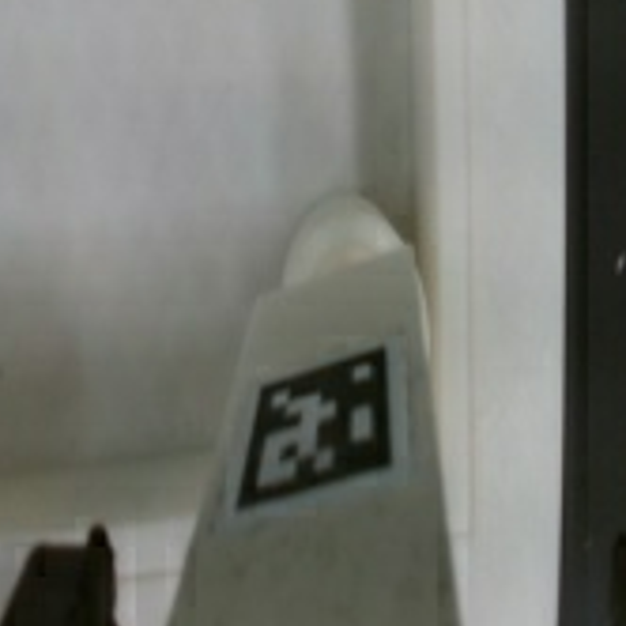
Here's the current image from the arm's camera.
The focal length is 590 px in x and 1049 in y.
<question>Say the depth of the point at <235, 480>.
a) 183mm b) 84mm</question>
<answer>b</answer>
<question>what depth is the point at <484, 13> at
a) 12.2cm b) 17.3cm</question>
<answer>a</answer>
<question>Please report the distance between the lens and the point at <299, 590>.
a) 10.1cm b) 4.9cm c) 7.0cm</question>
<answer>c</answer>
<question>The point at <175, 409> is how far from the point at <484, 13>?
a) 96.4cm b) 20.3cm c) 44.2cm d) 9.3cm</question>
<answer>d</answer>
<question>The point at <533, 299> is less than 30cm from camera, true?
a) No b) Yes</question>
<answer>b</answer>
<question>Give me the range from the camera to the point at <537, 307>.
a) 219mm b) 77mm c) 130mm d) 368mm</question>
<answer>c</answer>
